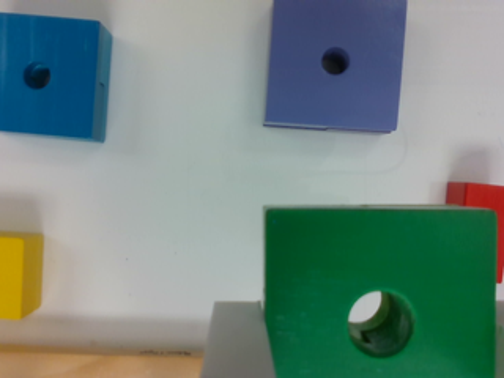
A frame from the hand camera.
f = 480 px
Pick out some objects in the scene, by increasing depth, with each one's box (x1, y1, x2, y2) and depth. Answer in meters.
- blue block: [0, 14, 112, 142]; 0.280 m
- yellow block: [0, 232, 44, 320]; 0.283 m
- red block: [446, 183, 504, 284]; 0.294 m
- blue block: [265, 0, 408, 132]; 0.301 m

